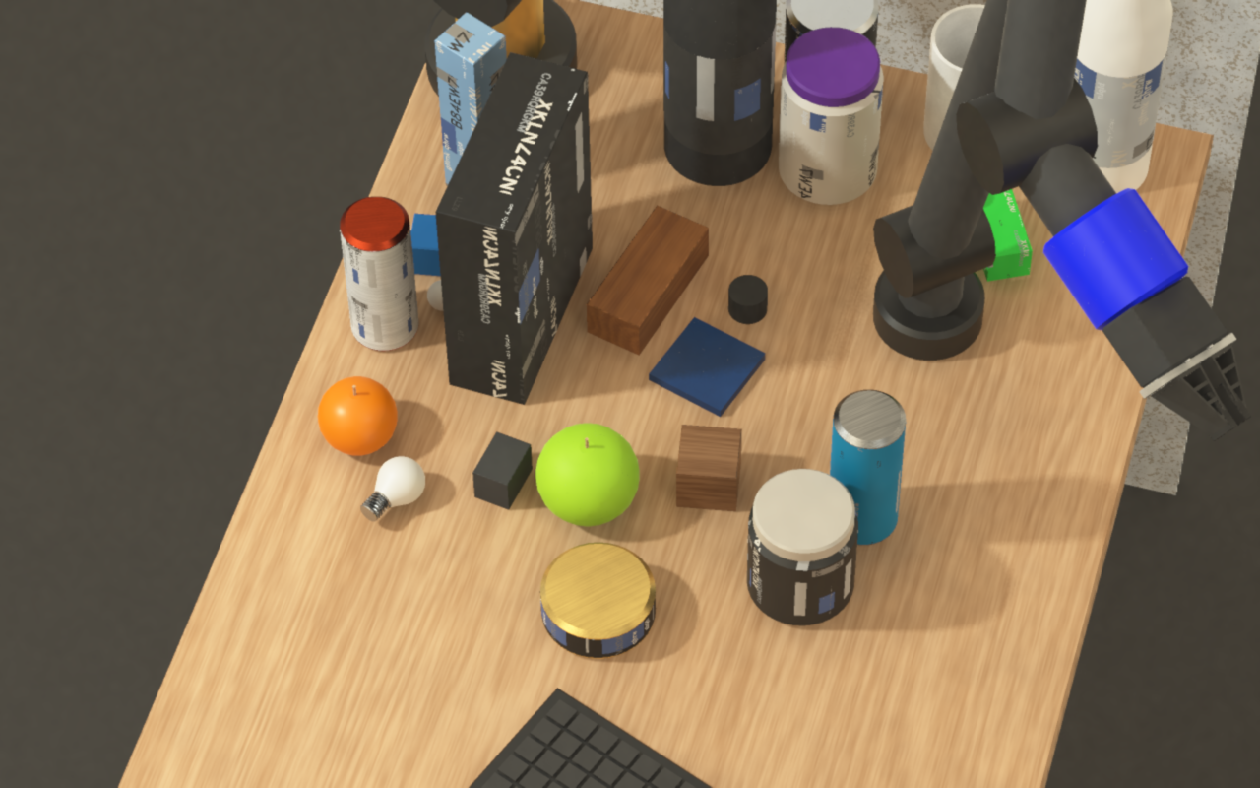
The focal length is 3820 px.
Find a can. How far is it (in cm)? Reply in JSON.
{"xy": [870, 459], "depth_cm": 277.8}
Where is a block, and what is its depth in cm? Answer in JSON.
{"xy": [648, 280], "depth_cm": 297.6}
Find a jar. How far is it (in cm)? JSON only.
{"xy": [802, 548], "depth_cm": 275.3}
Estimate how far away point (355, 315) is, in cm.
295.8
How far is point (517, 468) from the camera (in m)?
2.878
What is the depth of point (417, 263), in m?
3.016
